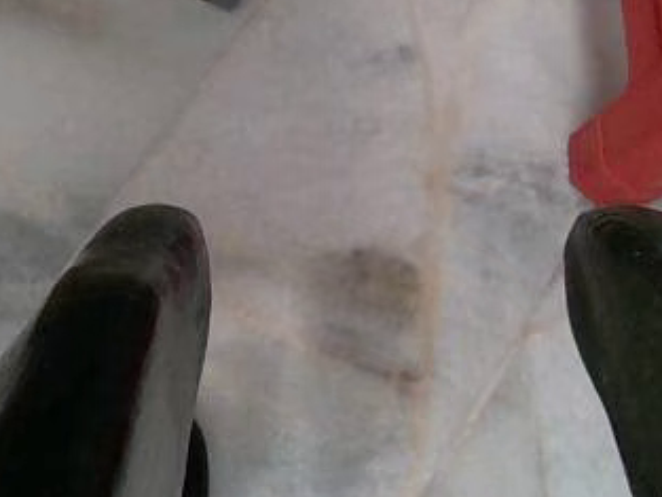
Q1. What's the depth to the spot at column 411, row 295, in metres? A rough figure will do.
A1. 0.69

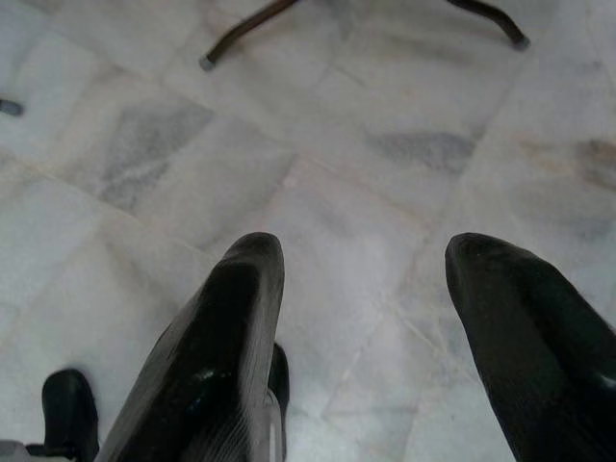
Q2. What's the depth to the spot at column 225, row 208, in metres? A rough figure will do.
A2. 0.71

